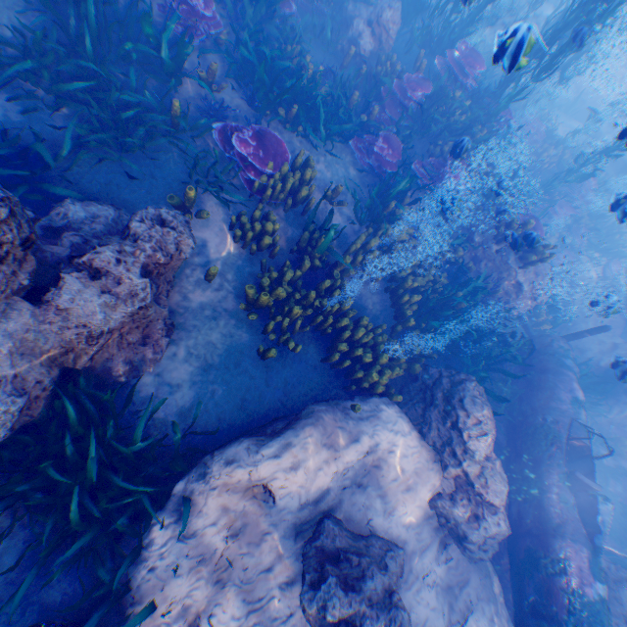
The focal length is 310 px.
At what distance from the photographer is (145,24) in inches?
208

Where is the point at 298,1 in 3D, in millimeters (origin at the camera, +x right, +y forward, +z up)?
(-452, 9336, 9292)

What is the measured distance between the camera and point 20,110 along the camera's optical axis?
4852 millimetres

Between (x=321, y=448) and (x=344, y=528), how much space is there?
3.66 feet

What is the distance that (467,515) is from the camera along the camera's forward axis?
5293 mm

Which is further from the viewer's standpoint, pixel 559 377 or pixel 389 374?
pixel 559 377

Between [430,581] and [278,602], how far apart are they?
267cm

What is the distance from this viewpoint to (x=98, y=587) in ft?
11.7

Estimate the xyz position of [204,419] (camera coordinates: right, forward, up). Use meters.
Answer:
(-1.65, 4.72, -1.60)

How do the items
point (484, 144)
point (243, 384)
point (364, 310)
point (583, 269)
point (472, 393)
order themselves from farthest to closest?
point (583, 269) → point (484, 144) → point (364, 310) → point (472, 393) → point (243, 384)

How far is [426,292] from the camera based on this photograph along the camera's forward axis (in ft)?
23.5

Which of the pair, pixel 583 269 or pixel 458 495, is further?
pixel 583 269

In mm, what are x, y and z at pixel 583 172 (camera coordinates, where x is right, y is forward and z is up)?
(9807, 11391, 5108)

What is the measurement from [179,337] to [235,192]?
314cm

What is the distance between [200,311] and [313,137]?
4967 millimetres

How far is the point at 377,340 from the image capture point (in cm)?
608

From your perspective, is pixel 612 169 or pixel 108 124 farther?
pixel 612 169

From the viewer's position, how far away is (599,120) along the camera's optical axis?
479 inches

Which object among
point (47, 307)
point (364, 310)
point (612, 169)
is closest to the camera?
point (47, 307)

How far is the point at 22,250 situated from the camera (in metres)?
3.07

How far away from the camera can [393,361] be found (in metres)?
6.33

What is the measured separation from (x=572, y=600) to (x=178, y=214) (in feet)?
26.4

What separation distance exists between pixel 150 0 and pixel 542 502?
1235cm
